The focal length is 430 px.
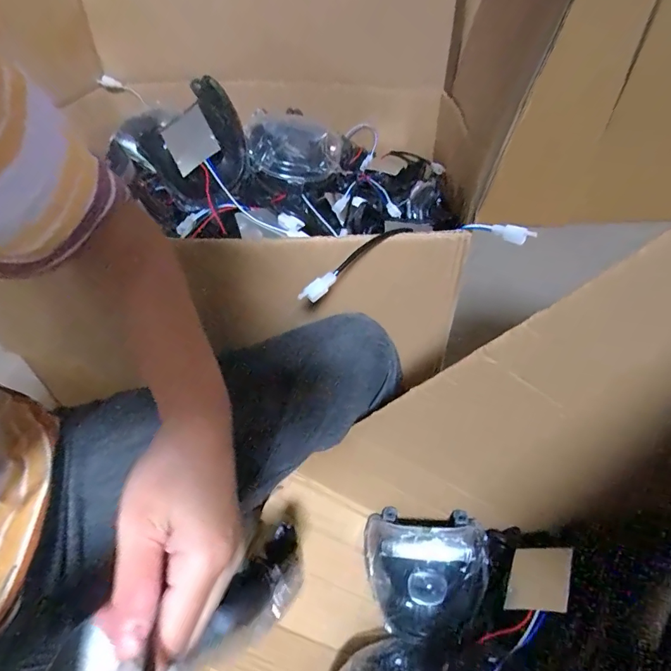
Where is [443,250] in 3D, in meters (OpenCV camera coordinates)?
(0.099, -0.078, 0.392)

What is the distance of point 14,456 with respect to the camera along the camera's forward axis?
0.312m

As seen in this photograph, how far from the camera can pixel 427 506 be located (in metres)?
0.494

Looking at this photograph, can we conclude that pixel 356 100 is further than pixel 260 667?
Yes

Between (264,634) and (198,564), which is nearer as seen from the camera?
(198,564)

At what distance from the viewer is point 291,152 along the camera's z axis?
0.541m

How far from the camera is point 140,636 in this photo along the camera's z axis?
16.6cm

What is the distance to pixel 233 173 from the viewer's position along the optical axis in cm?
55.1

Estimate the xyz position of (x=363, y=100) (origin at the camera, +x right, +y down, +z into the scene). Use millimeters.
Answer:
(65, -543, 986)

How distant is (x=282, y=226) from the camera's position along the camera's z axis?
497 mm

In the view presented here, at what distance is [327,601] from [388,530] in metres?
0.105

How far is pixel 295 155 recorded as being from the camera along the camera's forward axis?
0.540 metres

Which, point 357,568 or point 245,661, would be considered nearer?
point 245,661

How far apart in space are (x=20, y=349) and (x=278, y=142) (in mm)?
447

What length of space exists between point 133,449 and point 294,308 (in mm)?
197

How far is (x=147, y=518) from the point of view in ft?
0.607

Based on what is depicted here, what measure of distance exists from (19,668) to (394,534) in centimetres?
33.2

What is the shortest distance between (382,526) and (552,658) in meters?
0.185

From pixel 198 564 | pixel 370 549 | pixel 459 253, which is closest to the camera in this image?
pixel 198 564

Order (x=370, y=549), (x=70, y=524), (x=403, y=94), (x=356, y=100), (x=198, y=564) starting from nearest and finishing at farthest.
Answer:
(x=198, y=564) → (x=70, y=524) → (x=370, y=549) → (x=403, y=94) → (x=356, y=100)

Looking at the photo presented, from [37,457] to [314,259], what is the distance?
0.893 ft

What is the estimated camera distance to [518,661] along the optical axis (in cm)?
38.8

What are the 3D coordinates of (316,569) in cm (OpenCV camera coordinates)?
(-2.1, 26.3, 48.0)
